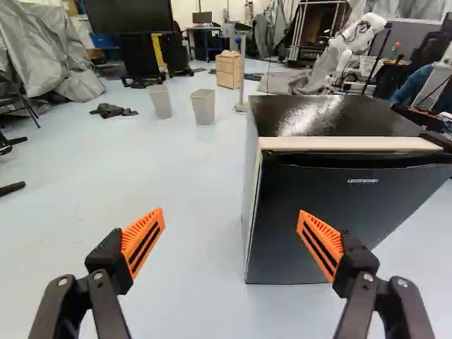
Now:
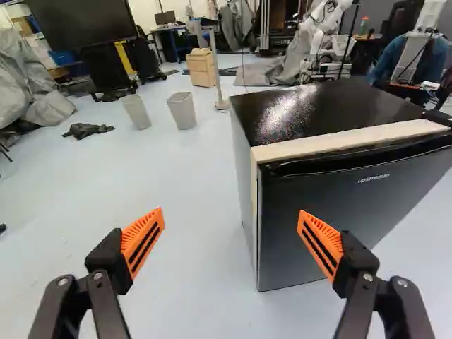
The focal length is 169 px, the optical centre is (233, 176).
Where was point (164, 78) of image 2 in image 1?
[192, 75]
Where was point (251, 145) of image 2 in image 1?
[259, 135]
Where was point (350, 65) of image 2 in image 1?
[374, 87]
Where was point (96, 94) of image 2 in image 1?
[126, 79]
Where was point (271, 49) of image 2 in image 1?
[299, 61]
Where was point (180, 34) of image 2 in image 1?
[213, 35]
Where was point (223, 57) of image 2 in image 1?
[251, 62]
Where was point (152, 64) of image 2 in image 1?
[183, 60]
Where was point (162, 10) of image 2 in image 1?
[200, 10]
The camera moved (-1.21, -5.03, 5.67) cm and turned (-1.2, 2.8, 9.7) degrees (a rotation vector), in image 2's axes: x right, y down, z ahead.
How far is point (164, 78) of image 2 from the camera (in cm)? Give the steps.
Same point in image 1: (192, 75)
Lens distortion: small
With the camera's turn undone = (192, 75) rotated by (1.2, -2.8, -9.7) degrees = (165, 78)
Parallax in x = 165 − 164 = 1 px, too small to triangulate
Depth by eye ≈ 450.8 cm
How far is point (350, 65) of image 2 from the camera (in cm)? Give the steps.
Same point in image 1: (374, 87)
Lens distortion: small
With the camera's turn undone = (374, 87) rotated by (1.2, -2.8, -9.7) degrees = (346, 64)
Parallax in x = 346 − 350 = -4 px, too small to triangulate
Depth by eye ≈ 199.7 cm
